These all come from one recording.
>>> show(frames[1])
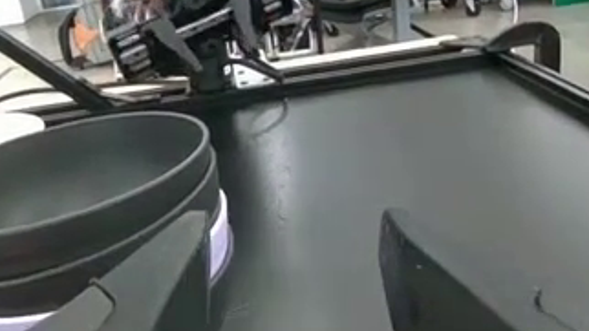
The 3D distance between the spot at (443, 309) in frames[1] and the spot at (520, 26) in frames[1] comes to 76.7 cm.
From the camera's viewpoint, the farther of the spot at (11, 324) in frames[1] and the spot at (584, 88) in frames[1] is the spot at (584, 88) in frames[1].
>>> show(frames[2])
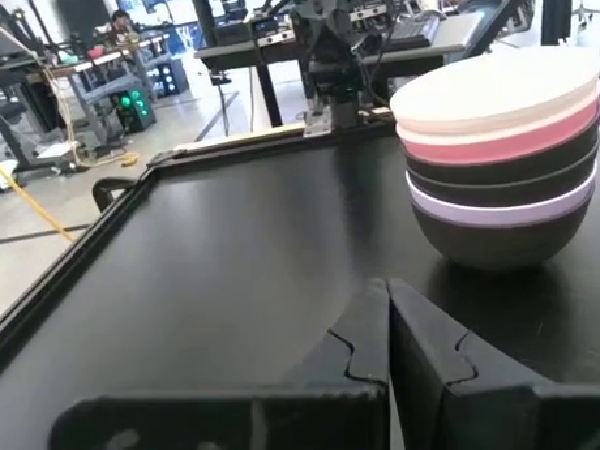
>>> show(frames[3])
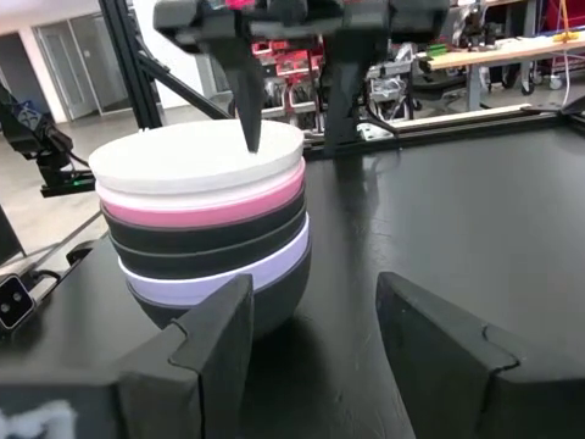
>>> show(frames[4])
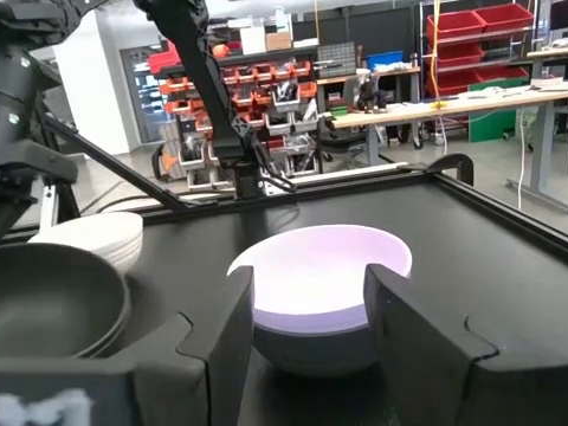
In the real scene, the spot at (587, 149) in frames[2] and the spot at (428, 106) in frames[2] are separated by 11.5 cm, point to point.
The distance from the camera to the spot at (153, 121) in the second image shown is 475.8 cm.
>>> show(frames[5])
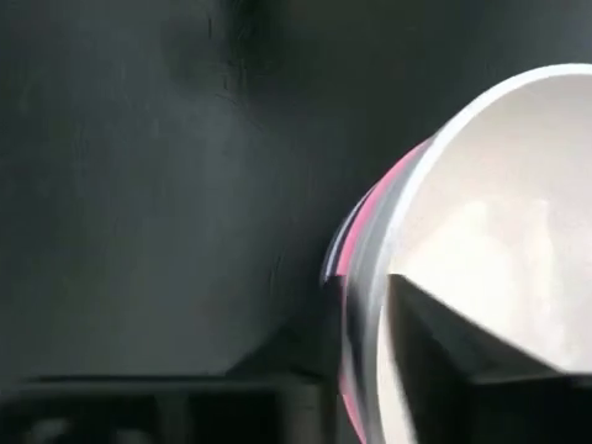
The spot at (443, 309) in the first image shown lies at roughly 8.3 cm from the camera.
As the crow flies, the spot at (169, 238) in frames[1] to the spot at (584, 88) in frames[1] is 63.5 cm.
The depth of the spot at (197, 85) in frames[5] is 28.8 cm.
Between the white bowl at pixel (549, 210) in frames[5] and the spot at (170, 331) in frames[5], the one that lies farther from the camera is the spot at (170, 331) in frames[5].
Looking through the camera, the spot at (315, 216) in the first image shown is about 47.5 cm away.
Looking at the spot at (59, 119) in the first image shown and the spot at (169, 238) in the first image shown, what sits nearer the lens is the spot at (169, 238) in the first image shown.
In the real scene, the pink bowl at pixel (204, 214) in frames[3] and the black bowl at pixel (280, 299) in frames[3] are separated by 8.8 cm, point to point.
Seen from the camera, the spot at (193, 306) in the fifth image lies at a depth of 27.1 cm.
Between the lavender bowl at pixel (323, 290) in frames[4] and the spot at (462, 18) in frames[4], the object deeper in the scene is the spot at (462, 18) in frames[4].
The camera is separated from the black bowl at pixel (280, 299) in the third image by 27.6 cm.
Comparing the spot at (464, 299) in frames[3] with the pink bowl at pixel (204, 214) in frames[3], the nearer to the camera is the pink bowl at pixel (204, 214) in frames[3].
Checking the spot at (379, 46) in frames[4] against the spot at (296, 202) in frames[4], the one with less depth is the spot at (296, 202) in frames[4].
